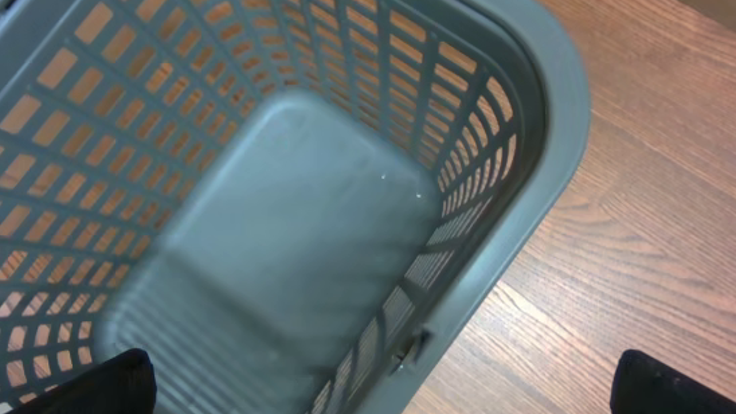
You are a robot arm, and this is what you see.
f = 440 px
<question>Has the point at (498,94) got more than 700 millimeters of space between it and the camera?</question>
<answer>No</answer>
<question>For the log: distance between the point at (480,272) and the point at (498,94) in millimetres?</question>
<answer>136 millimeters</answer>
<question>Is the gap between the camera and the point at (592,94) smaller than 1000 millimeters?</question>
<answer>Yes</answer>
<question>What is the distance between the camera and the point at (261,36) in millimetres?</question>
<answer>383 millimeters</answer>
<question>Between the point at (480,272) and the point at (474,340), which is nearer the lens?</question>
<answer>The point at (480,272)</answer>
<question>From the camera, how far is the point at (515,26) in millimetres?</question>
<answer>209 millimeters</answer>
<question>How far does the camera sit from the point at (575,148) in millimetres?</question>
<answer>196 millimeters</answer>
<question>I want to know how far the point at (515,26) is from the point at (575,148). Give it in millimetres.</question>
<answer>66 millimeters</answer>
